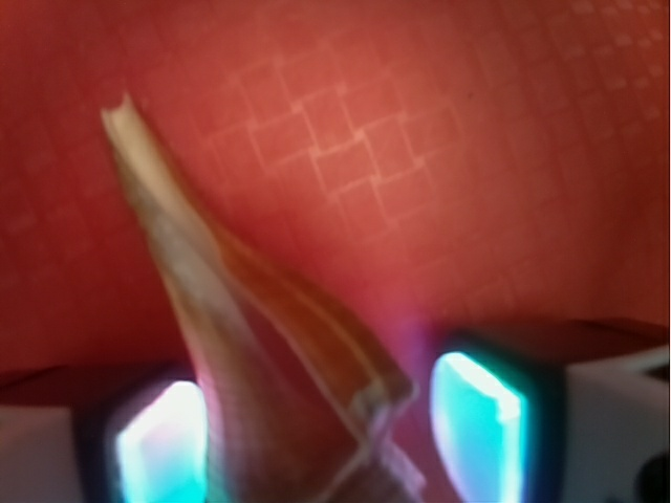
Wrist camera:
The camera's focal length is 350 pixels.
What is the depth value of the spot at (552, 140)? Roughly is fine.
7 centimetres.
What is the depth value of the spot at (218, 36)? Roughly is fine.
7 centimetres.
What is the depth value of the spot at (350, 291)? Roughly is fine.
7 centimetres.
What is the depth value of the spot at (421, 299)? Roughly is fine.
7 centimetres.
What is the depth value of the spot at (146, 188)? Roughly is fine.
7 centimetres.
